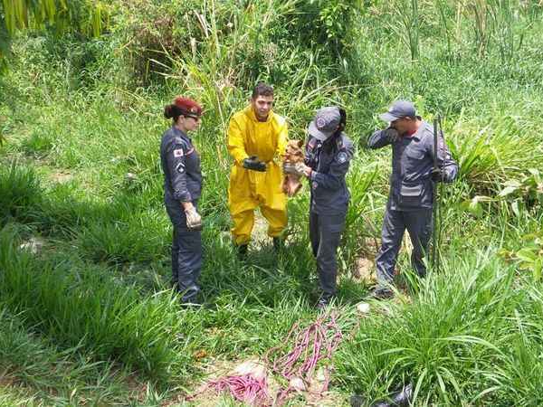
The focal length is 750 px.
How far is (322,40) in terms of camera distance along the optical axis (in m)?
8.27

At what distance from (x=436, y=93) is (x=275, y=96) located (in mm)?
1729

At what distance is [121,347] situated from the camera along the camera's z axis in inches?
180

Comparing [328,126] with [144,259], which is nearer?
[328,126]

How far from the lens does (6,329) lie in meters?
4.46

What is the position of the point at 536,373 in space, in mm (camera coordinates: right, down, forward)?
(1379, 889, 3878)

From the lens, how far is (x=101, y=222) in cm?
633

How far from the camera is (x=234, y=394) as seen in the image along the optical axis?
4.48m

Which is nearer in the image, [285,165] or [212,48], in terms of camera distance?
[285,165]

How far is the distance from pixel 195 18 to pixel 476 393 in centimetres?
570

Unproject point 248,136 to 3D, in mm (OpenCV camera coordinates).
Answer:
(-175, -514, 5738)

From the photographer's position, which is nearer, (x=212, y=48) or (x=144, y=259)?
(x=144, y=259)

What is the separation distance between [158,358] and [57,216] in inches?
96.5

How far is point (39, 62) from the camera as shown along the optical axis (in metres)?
9.89

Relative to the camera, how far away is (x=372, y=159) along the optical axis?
6.98 m

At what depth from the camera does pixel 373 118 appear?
763 centimetres

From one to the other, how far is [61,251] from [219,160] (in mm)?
1670

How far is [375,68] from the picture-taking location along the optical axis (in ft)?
28.0

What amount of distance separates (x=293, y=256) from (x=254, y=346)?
102 cm

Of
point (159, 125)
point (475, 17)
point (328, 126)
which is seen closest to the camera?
point (328, 126)

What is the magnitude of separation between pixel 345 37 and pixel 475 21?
2.23 m

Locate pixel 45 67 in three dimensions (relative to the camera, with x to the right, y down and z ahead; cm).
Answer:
(-293, -177, 984)

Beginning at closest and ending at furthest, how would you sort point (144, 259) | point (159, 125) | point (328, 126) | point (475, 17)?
point (328, 126), point (144, 259), point (159, 125), point (475, 17)
